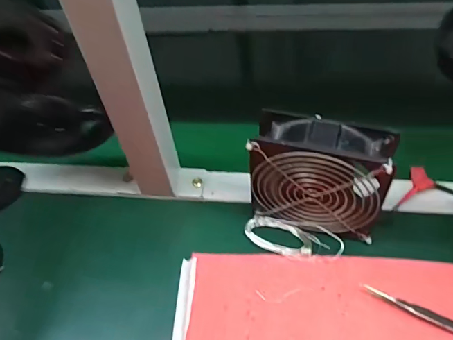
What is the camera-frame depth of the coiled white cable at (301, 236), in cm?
38.8
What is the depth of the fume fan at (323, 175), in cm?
36.6
